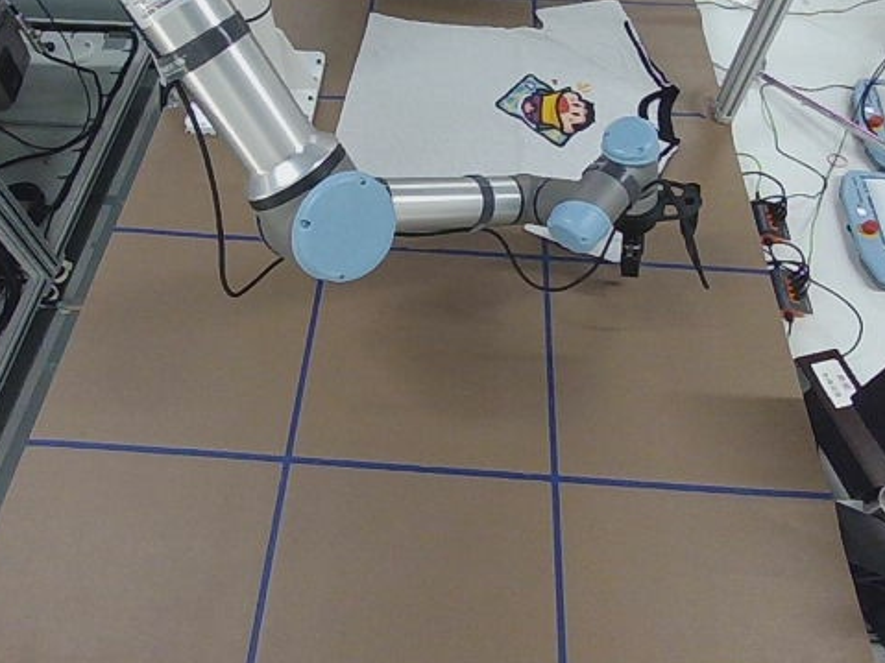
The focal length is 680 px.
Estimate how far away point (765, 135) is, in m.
1.565
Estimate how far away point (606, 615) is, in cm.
90.3
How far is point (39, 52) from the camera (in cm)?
264.9
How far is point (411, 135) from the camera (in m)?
1.409
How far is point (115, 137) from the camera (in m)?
2.515
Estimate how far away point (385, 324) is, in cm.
115.5
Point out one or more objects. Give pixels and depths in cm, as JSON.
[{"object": "metal reacher grabber tool", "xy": [845, 120], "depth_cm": 155.8}, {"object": "orange grey usb hub", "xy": [771, 218], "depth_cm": 137.9}]
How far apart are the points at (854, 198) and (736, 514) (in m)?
0.797
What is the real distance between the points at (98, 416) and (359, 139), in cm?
70.9
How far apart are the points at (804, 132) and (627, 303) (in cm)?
75.5
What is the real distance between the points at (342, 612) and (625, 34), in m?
1.360
